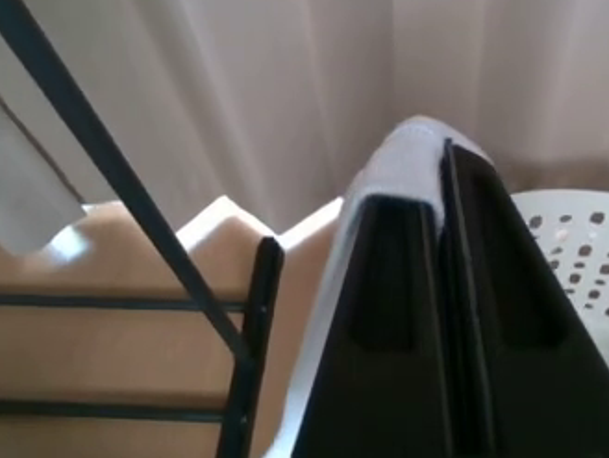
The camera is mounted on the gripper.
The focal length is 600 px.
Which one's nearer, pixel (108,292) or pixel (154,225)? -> pixel (154,225)
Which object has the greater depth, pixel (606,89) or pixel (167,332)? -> pixel (167,332)
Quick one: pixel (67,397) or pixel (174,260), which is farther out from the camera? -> pixel (67,397)
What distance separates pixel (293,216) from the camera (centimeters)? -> 102.7 cm
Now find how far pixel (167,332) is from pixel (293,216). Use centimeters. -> 27.3 cm
